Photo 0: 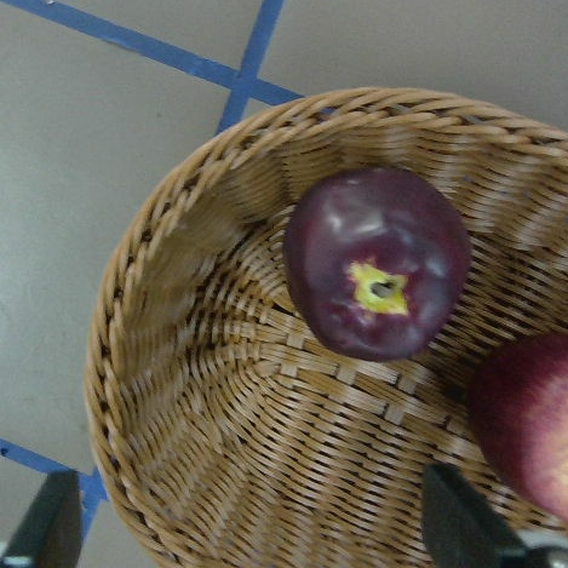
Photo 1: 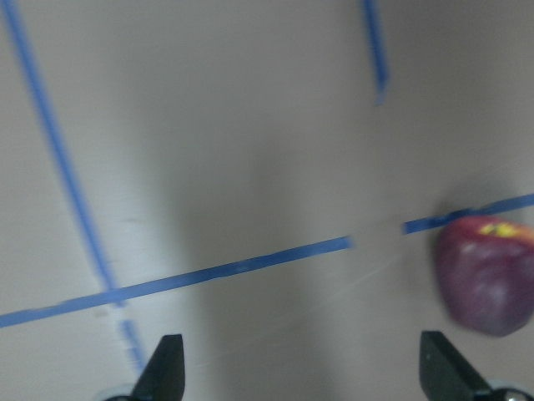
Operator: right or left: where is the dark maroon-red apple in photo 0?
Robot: Right
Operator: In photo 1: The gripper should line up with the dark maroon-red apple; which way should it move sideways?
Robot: Right
